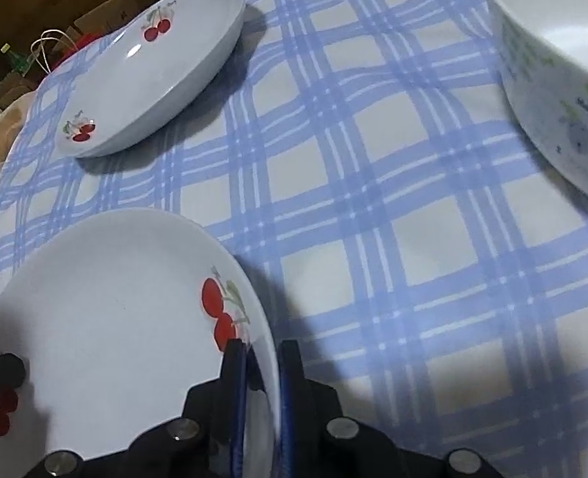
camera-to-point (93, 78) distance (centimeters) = 31
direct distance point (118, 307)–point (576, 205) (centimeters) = 20
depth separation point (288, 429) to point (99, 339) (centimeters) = 8
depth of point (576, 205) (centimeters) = 13
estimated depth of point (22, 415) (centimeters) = 16
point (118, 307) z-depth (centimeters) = 16
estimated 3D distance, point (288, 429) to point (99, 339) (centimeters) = 12
